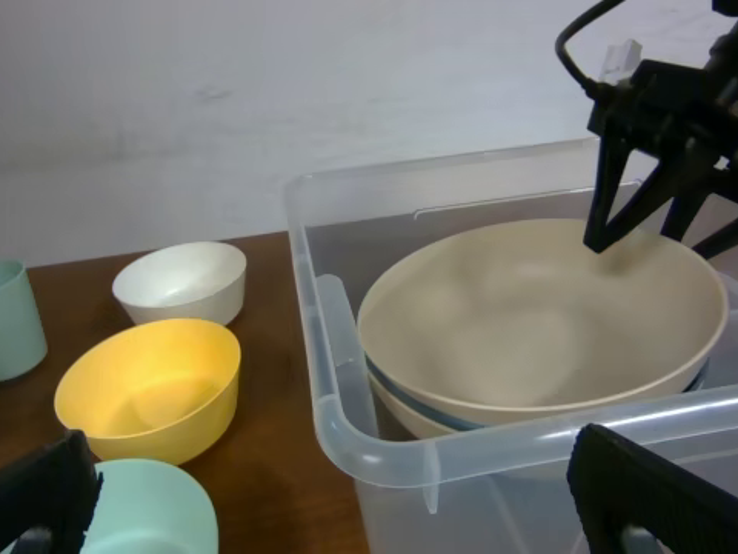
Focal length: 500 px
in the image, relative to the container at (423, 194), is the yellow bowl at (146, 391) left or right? Left.
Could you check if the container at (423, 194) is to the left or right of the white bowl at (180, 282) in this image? Right.
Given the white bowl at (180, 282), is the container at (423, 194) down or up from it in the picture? Up.
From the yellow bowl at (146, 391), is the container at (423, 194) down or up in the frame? Up.
